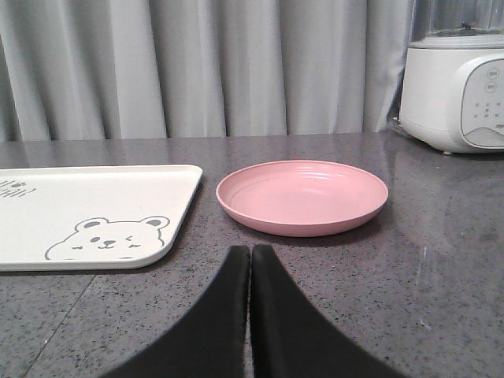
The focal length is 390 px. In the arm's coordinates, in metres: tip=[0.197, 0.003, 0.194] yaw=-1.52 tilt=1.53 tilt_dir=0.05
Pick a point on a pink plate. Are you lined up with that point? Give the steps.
Pink plate: at (303, 196)
Where the gripper would land if lowered straight down: below the image
Offset right in the image ≈ 0.063 m
Offset up in the image ≈ 0.342 m
Image right, in the arm's axes = (cos(yaw), sin(yaw)) = (cos(-1.52), sin(-1.52)) = (0.051, -0.999)
Image up, in the arm's axes = (-sin(yaw), cos(yaw)) = (0.999, 0.051)
Move = offset right * image right + offset up * image up = 0.063 * (0.051, -0.999) + 0.342 * (0.999, 0.051) = (0.345, -0.045) m
Target = tip + move = (0.197, 0.003) + (0.345, -0.045) = (0.542, -0.042) m
Length of the move = sqrt(0.345^2 + (-0.045)^2) = 0.348 m
Lined up (within 0.02 m)? 0.348 >= 0.02, so no
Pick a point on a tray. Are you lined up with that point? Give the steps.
Tray: at (79, 205)
Where the gripper would land if lowered straight down: below the image
Offset right in the image ≈ -0.220 m
Offset up in the image ≈ 0.346 m
Image right, in the arm's axes = (cos(yaw), sin(yaw)) = (cos(-1.52), sin(-1.52)) = (0.051, -0.999)
Image up, in the arm's axes = (-sin(yaw), cos(yaw)) = (0.999, 0.051)
Move = offset right * image right + offset up * image up = -0.220 * (0.051, -0.999) + 0.346 * (0.999, 0.051) = (0.334, 0.237) m
Target = tip + move = (0.197, 0.003) + (0.334, 0.237) = (0.531, 0.240) m
Length of the move = sqrt(0.334^2 + 0.237^2) = 0.410 m
Lined up (within 0.02 m)? 0.410 >= 0.02, so no
